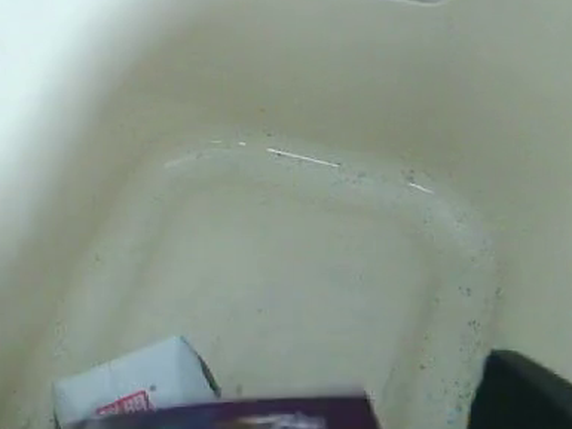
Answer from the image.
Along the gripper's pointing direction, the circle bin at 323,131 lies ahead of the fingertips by 19.7 centimetres.
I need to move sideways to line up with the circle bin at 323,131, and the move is 6.2 centimetres to the right.
